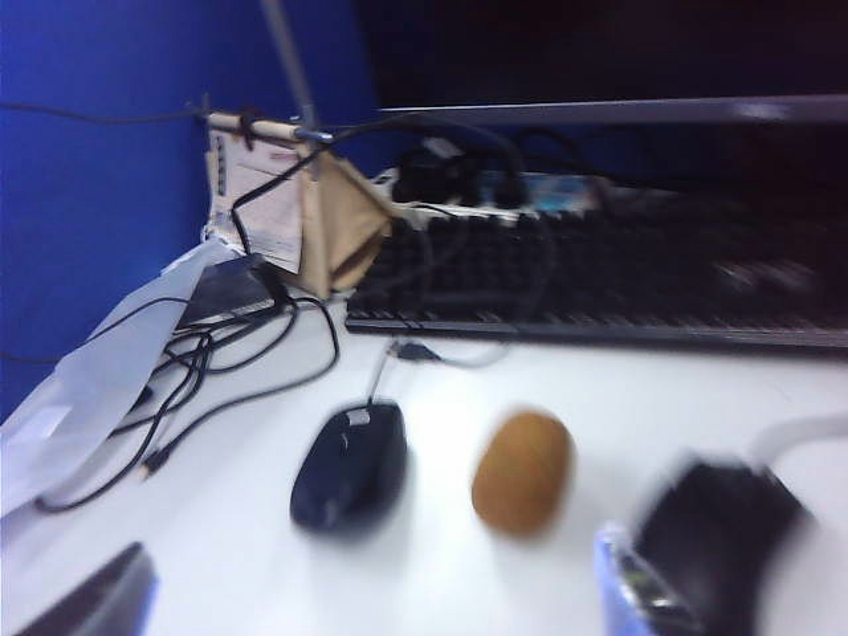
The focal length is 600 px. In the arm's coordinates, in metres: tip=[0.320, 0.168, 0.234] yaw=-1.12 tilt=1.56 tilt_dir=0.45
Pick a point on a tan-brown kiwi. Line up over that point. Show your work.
Tan-brown kiwi: at (524, 469)
Spot straight below the gripper: below the picture
Offset right in the picture ≈ 0.021 m
Offset up in the picture ≈ 0.158 m
Picture right, in the arm's axes = (cos(yaw), sin(yaw)) = (cos(-1.12), sin(-1.12)) = (0.436, -0.900)
Picture up, in the arm's axes = (-sin(yaw), cos(yaw)) = (0.900, 0.436)
Move = offset right · picture right + offset up · picture up = 0.021 · (0.436, -0.900) + 0.158 · (0.900, 0.436) = (0.151, 0.050) m
Goal = tip + move = (0.320, 0.168) + (0.151, 0.050) = (0.471, 0.218) m
Length of the move = √(0.151² + 0.050²) = 0.159 m
Lined up to begin with (within 0.02 m)? 0.159 ≥ 0.02, so no
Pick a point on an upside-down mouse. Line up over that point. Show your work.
Upside-down mouse: at (349, 464)
Spot straight below the gripper: below the picture
Offset right in the picture ≈ -0.079 m
Offset up in the picture ≈ 0.190 m
Picture right, in the arm's axes = (cos(yaw), sin(yaw)) = (cos(-1.12), sin(-1.12)) = (0.436, -0.900)
Picture up, in the arm's axes = (-sin(yaw), cos(yaw)) = (0.900, 0.436)
Move = offset right · picture right + offset up · picture up = -0.079 · (0.436, -0.900) + 0.190 · (0.900, 0.436) = (0.137, 0.154) m
Goal = tip + move = (0.320, 0.168) + (0.137, 0.154) = (0.457, 0.322) m
Length of the move = √(0.137² + 0.154²) = 0.206 m
Lined up to begin with (within 0.02 m)? 0.206 ≥ 0.02, so no
